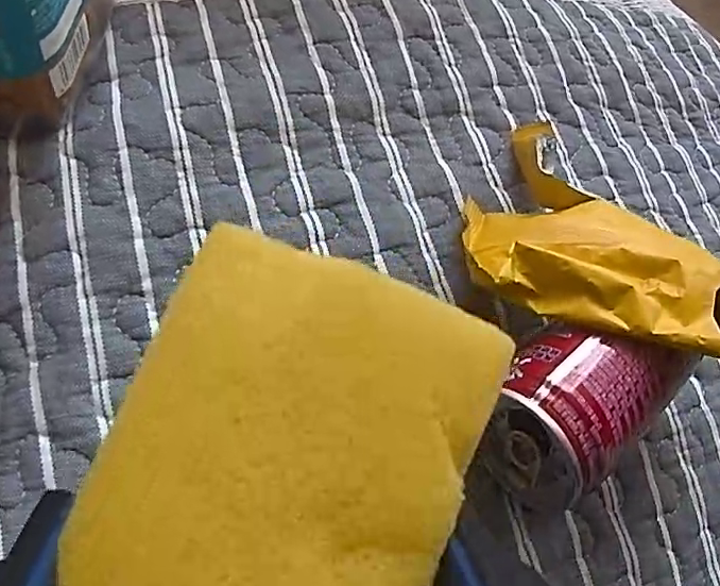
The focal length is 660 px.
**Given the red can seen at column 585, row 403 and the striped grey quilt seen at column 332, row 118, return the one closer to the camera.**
The red can

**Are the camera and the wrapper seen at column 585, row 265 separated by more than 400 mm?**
No

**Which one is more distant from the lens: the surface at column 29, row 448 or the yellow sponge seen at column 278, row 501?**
The surface at column 29, row 448

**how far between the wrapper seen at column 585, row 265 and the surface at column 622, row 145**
14.1 cm

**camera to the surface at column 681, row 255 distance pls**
21.2 cm

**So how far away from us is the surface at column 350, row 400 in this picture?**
9.8 cm

